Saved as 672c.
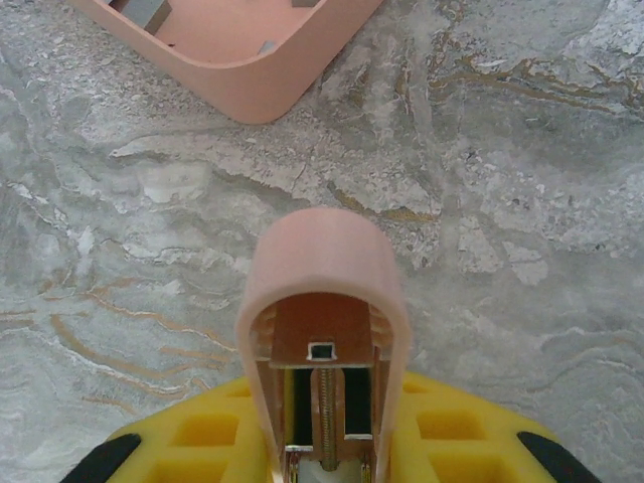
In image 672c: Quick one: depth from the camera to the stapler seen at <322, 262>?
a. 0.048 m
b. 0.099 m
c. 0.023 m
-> a
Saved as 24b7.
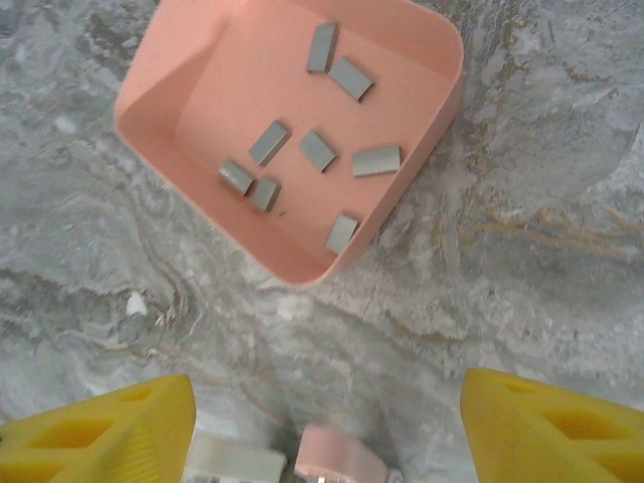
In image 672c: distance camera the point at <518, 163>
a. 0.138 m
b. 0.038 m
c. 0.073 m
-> a
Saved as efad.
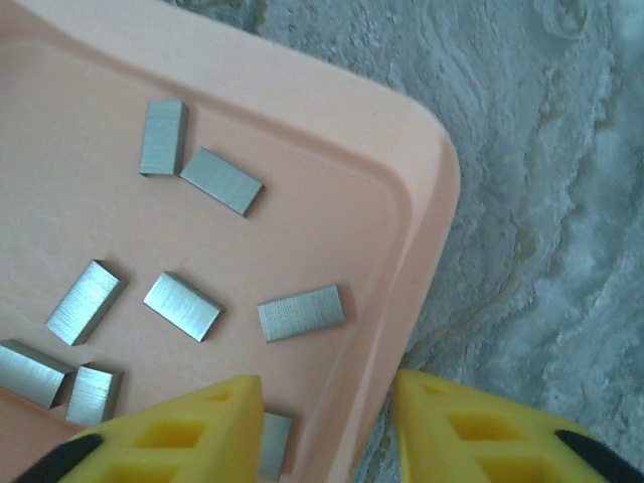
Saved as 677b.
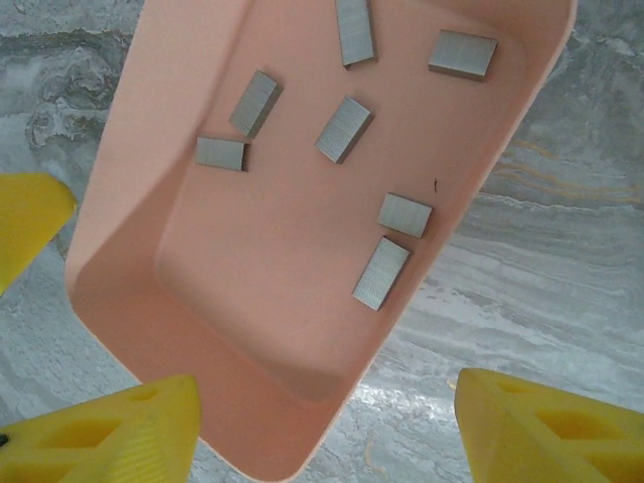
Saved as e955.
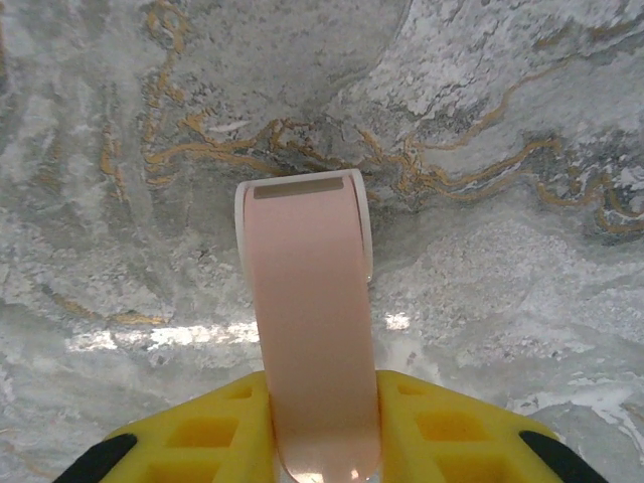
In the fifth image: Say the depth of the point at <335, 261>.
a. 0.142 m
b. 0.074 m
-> b
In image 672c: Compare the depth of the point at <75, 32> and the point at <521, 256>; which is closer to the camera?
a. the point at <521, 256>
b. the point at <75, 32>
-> a
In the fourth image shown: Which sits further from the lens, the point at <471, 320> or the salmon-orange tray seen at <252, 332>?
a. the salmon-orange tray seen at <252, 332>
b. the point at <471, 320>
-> a
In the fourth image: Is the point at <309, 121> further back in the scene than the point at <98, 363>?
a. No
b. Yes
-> a
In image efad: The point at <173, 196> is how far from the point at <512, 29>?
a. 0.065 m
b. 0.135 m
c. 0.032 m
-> b
